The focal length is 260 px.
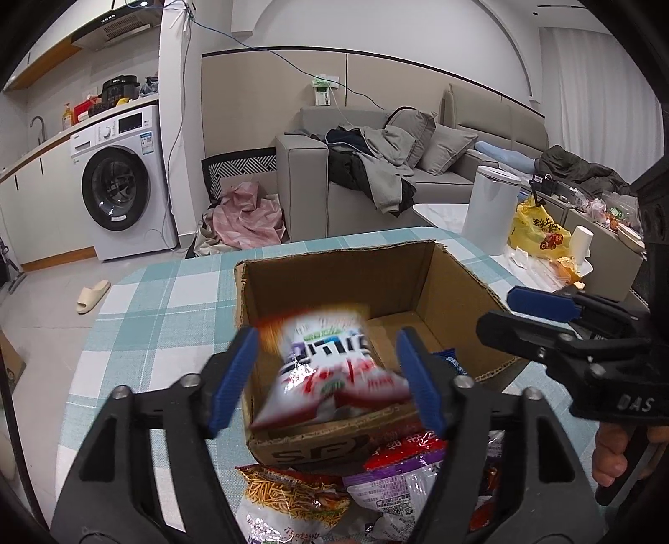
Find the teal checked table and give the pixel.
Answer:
(167, 301)

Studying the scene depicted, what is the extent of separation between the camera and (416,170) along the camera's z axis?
82.65 inches

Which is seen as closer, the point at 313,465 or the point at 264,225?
the point at 313,465

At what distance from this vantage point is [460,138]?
2014 mm

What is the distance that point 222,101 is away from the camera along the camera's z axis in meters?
2.061

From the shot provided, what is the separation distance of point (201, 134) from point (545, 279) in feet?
9.165

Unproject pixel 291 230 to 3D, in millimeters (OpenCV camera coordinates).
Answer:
(-246, -221, 1758)

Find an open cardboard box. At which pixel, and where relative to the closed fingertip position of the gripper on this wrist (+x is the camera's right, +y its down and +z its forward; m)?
[334, 258], offset (0.009, -0.040, 0.174)

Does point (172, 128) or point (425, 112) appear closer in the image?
point (172, 128)

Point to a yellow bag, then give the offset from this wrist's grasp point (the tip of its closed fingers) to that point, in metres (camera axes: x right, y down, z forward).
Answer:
(535, 233), offset (0.847, -0.151, 0.655)

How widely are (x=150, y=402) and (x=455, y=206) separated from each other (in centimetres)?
148.0

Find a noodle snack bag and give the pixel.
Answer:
(330,368)

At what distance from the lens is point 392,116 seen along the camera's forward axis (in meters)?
2.293

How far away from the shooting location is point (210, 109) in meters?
2.067

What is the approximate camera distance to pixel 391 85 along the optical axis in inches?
90.91

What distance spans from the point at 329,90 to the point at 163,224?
2.077m

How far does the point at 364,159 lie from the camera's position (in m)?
1.638

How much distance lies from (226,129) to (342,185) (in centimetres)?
152.6

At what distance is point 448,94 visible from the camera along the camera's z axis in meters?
2.128

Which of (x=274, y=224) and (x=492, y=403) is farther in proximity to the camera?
(x=274, y=224)

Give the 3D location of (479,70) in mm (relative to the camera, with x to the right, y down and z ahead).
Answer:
(2036, -2568, 2251)

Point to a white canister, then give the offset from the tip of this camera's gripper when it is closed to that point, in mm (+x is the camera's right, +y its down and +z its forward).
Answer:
(493, 209), offset (582, -220, 622)
